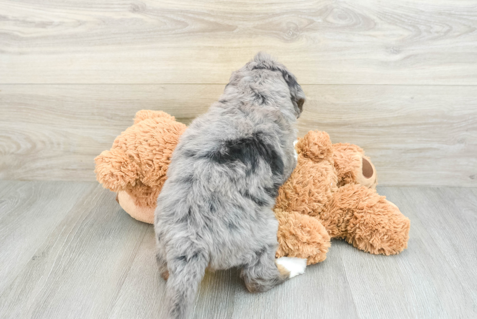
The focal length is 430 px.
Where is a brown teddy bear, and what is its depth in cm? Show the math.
Position in the image: (299, 200)
Opposite edges: (97, 156), (409, 222)
Apparent span = √((409 − 97)² + (222 − 156)²) = 319 px
Physical span ≈ 44.0 cm
Distance from the camera = focal length × physical span ÷ apparent span = 430 × 44.0 ÷ 319 = 59.3 cm
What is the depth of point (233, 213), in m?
0.485
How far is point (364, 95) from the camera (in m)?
0.690
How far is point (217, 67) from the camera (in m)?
0.681
